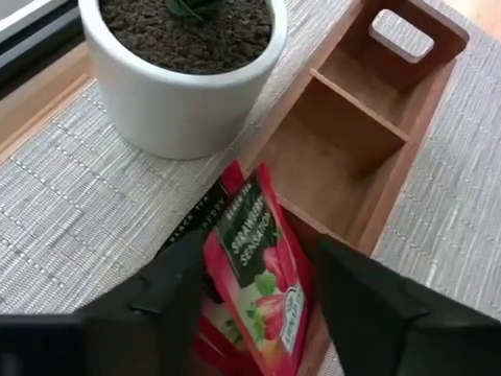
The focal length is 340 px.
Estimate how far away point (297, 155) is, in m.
0.22
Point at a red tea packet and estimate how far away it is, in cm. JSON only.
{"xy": [257, 265], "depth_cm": 12.9}
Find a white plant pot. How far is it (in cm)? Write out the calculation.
Location: (177, 113)
Edges: (98, 79), (266, 79)
Span in the image = 266 - 98 = 168 px
Actual span: about 8.1 cm
Distance from the camera = focal length * actual span / span in the image = 340 * 8.1 / 168 = 16.4 cm
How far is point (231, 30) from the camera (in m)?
0.16
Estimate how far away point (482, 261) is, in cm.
23.0
